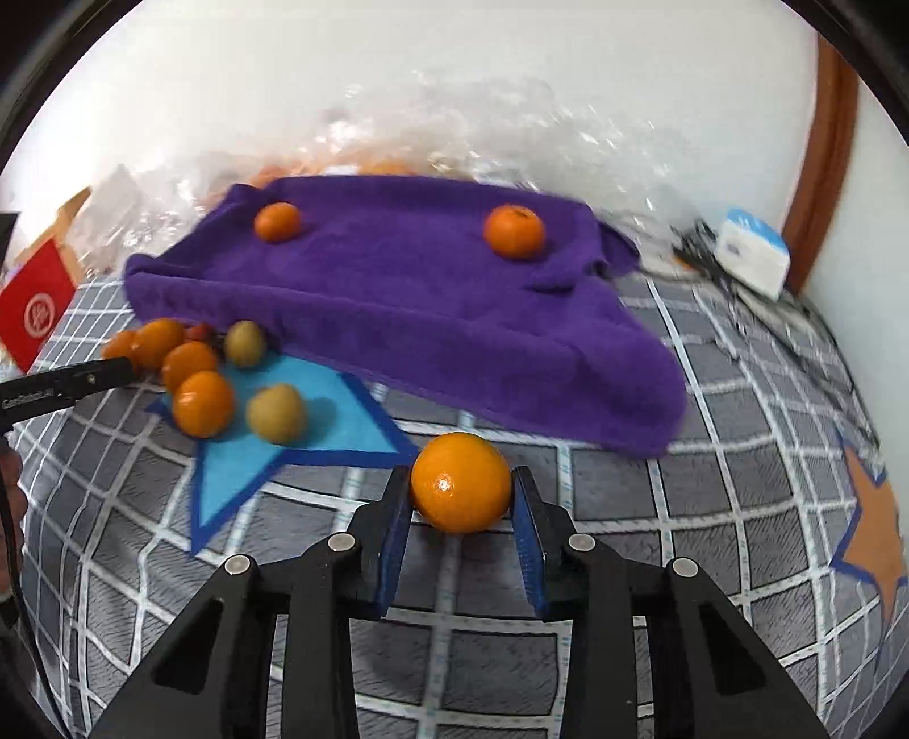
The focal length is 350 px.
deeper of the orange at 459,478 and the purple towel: the purple towel
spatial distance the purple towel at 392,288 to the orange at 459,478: 6 inches
